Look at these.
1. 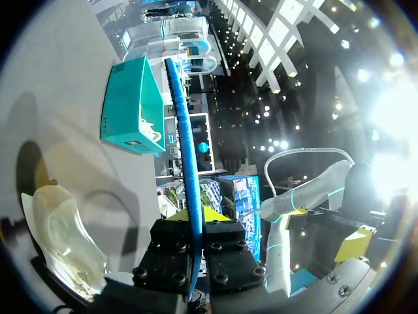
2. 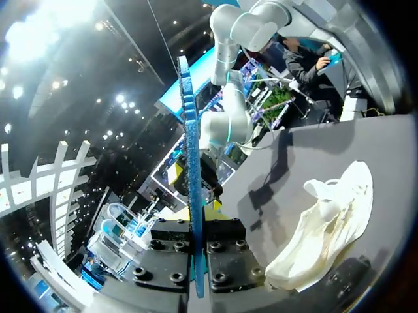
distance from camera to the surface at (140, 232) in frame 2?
4727mm
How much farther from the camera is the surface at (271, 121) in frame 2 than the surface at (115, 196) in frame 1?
2032mm
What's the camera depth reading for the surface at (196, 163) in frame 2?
77mm
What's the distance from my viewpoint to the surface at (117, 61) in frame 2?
2829mm
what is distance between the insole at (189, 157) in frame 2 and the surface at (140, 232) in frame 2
6299mm
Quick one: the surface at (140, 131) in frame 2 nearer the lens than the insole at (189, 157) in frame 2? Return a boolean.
false
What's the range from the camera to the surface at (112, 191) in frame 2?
5963mm
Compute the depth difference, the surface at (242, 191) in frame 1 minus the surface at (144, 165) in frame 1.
1736mm
